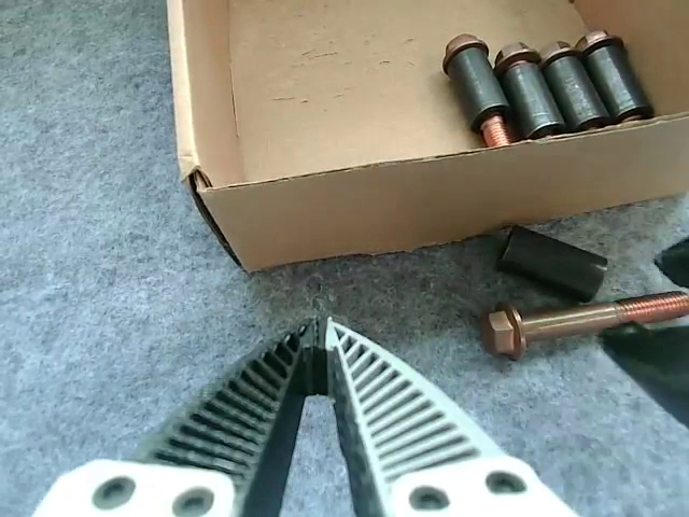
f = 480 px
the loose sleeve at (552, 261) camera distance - 17 centimetres
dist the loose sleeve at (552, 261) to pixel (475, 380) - 5 centimetres
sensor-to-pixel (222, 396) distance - 10 centimetres
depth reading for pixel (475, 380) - 16 centimetres
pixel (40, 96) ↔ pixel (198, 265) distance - 13 centimetres
